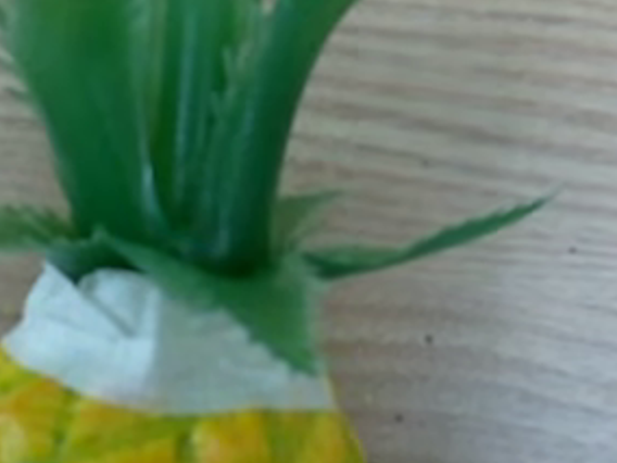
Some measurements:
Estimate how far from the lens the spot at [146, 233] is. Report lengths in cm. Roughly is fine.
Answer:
9 cm
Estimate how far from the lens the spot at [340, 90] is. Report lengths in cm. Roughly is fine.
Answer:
14 cm
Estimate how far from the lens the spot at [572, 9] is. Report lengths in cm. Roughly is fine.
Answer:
14 cm
